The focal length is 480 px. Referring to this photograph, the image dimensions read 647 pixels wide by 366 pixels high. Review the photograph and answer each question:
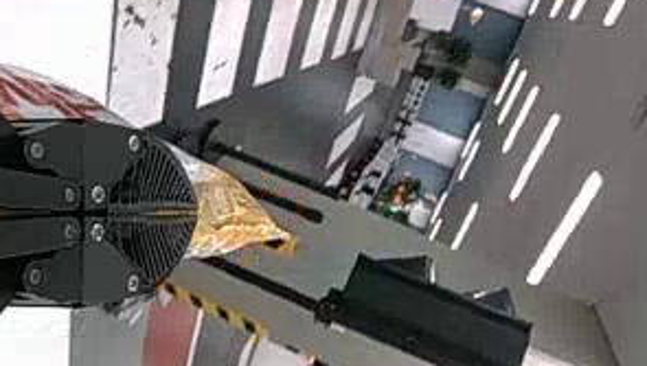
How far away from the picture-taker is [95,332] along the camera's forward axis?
2.603 m

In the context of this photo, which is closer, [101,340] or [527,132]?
[101,340]

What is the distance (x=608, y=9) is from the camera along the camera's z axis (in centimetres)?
579.6

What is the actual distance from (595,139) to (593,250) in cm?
145.1

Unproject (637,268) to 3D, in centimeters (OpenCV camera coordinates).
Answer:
(188.6, 51.5, 274.5)

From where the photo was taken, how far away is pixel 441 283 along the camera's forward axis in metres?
2.766

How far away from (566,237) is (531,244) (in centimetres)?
88.4

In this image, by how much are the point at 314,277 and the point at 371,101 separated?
6.972 meters

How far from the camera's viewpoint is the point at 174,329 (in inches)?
150.26

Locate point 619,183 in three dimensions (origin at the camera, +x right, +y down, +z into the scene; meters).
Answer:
(2.219, 0.001, 3.468)

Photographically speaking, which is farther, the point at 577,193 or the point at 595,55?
the point at 595,55

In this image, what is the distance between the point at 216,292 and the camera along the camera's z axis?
114.14 inches

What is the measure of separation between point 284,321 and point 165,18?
1.754 meters

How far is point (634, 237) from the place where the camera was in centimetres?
292.8

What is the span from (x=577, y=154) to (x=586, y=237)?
1.390 metres

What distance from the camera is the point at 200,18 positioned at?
240.3cm

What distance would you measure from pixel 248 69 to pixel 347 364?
6.487ft

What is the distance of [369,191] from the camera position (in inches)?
411.83

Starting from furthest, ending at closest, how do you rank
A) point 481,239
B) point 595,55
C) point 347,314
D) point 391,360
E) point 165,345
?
point 481,239 → point 595,55 → point 165,345 → point 391,360 → point 347,314

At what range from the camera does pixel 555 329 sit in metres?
2.635

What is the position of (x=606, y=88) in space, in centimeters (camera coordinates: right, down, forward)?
(281.7, -93.7, 466.7)

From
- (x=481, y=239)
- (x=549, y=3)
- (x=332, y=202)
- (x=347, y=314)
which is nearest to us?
(x=347, y=314)

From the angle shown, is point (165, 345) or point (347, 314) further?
point (165, 345)
